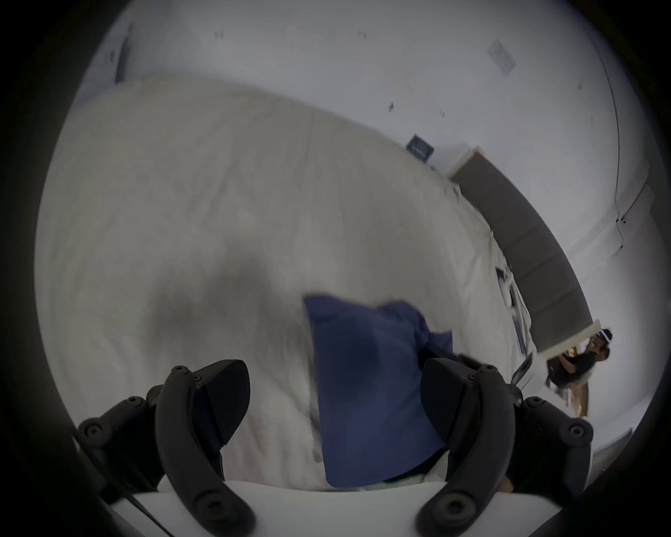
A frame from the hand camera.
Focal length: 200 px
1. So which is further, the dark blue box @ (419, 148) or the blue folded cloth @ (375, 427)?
the dark blue box
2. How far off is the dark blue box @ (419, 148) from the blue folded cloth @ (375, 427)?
about 130.8 cm
